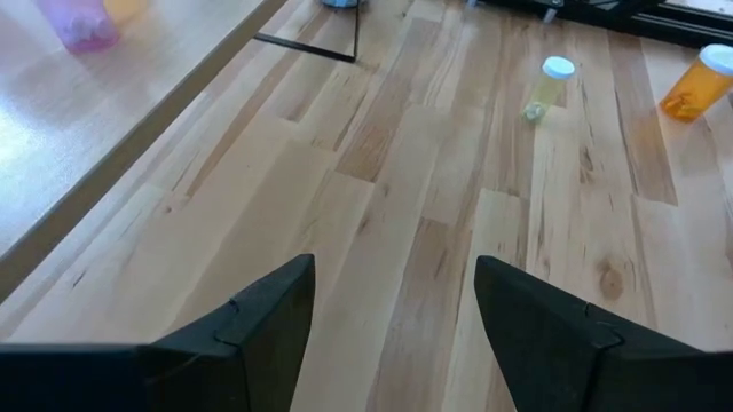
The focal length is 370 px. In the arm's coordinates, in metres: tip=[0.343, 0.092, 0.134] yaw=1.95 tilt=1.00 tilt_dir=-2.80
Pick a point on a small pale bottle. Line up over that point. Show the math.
Small pale bottle: pixel (558, 68)
Where the gripper would land: (370, 384)
Error right in the image ≈ 0.165 m
Error up in the image ≈ 0.253 m
Image right, in the arm's axes = (cos(yaw), sin(yaw)) = (cos(1.95), sin(1.95)) = (-0.370, 0.929)
Image up, in the arm's axes = (-sin(yaw), cos(yaw)) = (-0.929, -0.370)
Move = error right × image right + error up × image up = 0.165 × (-0.370, 0.929) + 0.253 × (-0.929, -0.370) = (-0.296, 0.060) m
New position = tip + move = (0.343, 0.092) + (-0.296, 0.060) = (0.047, 0.152) m
Distance to move = √((-0.296)² + 0.060²) = 0.302 m
Lined up before moving (within 0.02 m)? 0.302 ≥ 0.02, so no
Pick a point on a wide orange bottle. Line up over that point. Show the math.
Wide orange bottle: pixel (703, 85)
Where the gripper would land: (370, 384)
Error right in the image ≈ 0.333 m
Error up in the image ≈ 0.273 m
Image right, in the arm's axes = (cos(yaw), sin(yaw)) = (cos(1.95), sin(1.95)) = (-0.370, 0.929)
Image up, in the arm's axes = (-sin(yaw), cos(yaw)) = (-0.929, -0.370)
Move = error right × image right + error up × image up = 0.333 × (-0.370, 0.929) + 0.273 × (-0.929, -0.370) = (-0.377, 0.208) m
New position = tip + move = (0.343, 0.092) + (-0.377, 0.208) = (-0.034, 0.300) m
Distance to move = √((-0.377)² + 0.208²) = 0.431 m
Lined up before moving (within 0.02 m)? 0.431 ≥ 0.02, so no
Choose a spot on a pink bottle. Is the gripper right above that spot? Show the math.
Pink bottle: pixel (83, 23)
Where the gripper would land: (370, 384)
Error right in the image ≈ -0.142 m
Error up in the image ≈ 0.117 m
Image right, in the arm's axes = (cos(yaw), sin(yaw)) = (cos(1.95), sin(1.95)) = (-0.370, 0.929)
Image up, in the arm's axes = (-sin(yaw), cos(yaw)) = (-0.929, -0.370)
Move = error right × image right + error up × image up = -0.142 × (-0.370, 0.929) + 0.117 × (-0.929, -0.370) = (-0.056, -0.175) m
New position = tip + move = (0.343, 0.092) + (-0.056, -0.175) = (0.287, -0.083) m
Distance to move = √((-0.056)² + (-0.175)²) = 0.184 m
Lined up (within 0.02 m)? 0.184 ≥ 0.02, so no
